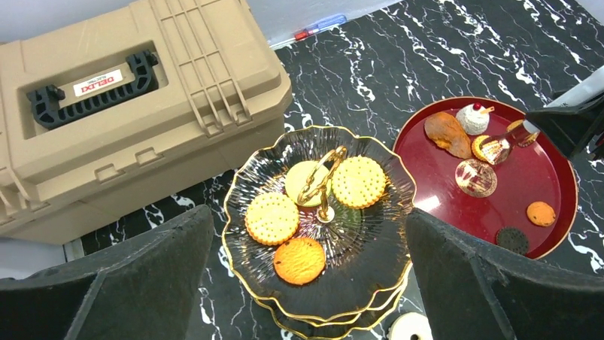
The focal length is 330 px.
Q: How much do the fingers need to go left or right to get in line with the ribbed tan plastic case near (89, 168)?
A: To line the gripper up with the ribbed tan plastic case, it needs to move 26 centimetres to the left.
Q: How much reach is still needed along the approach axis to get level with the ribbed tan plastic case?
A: The approach-axis offset between the TCP and the ribbed tan plastic case is 16 centimetres.
